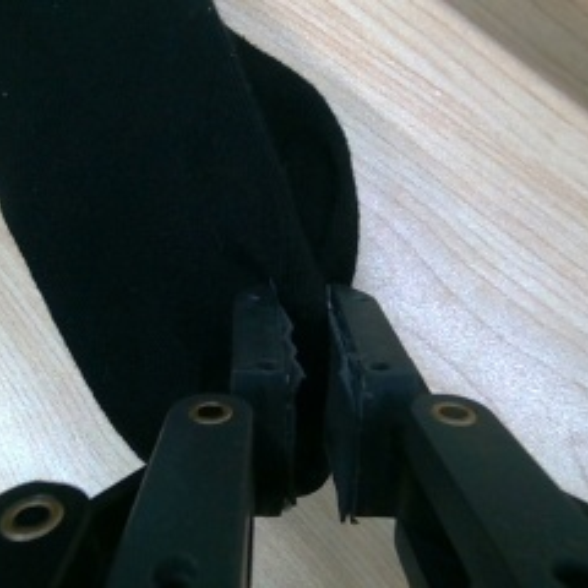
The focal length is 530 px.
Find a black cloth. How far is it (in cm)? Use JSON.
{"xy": [155, 145], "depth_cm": 11.6}
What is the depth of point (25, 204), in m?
0.137
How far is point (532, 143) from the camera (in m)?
0.130
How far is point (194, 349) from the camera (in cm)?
10.4
